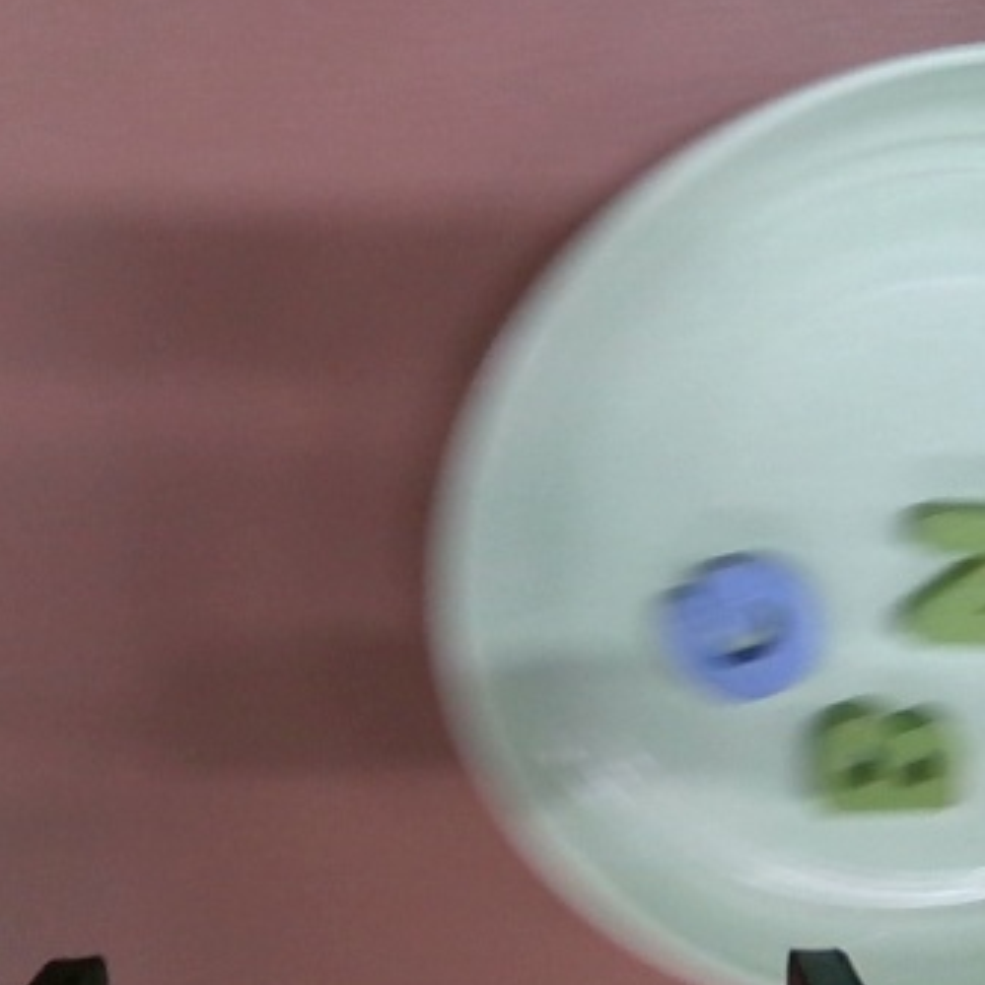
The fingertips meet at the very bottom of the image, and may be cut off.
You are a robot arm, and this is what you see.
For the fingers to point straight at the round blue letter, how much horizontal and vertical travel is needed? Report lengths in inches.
Go 2.2 in right and 1.4 in up.

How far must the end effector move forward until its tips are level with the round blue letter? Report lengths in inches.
The round blue letter is 3.0 in ahead.

